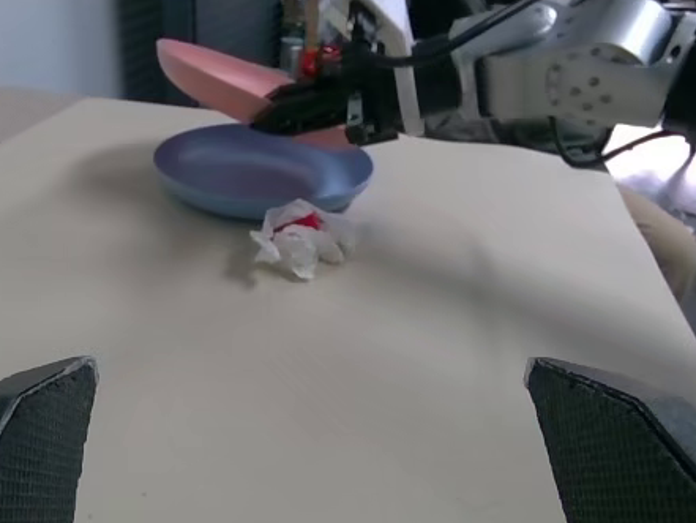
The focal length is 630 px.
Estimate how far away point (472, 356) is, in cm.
35.4
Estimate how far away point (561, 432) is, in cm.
9.1
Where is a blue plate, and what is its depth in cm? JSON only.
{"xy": [265, 171], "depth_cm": 55.7}
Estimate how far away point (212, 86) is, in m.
0.467
